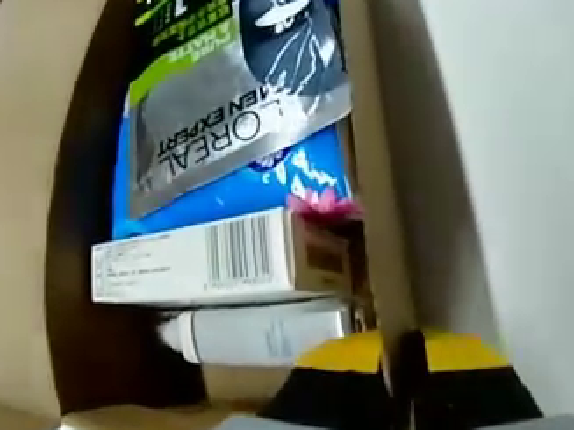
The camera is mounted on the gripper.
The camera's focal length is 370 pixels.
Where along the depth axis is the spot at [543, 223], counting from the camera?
about 13.8cm
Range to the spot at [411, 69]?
about 18.4cm
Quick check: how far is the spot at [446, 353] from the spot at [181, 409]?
about 14.8cm
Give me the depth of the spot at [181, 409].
about 17.5cm
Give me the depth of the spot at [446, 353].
about 9.2cm
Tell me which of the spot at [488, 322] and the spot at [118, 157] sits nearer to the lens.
the spot at [488, 322]
